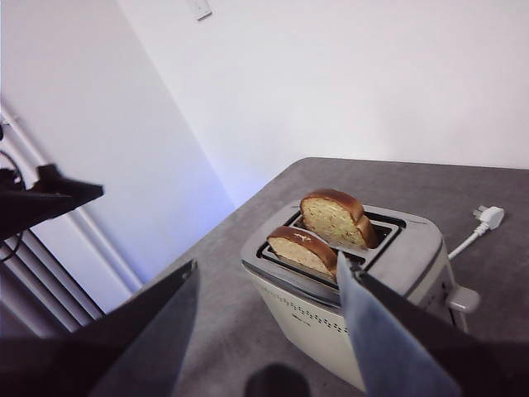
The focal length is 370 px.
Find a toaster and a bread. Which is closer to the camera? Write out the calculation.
Toaster: pixel (408, 260), depth ≈ 37.9 cm
Bread: pixel (333, 214), depth ≈ 46.8 cm
Comparison: 37.9 < 46.8
Closer to the camera: toaster
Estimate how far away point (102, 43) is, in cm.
134.2
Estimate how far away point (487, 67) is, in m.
0.641
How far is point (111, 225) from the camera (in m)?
1.452
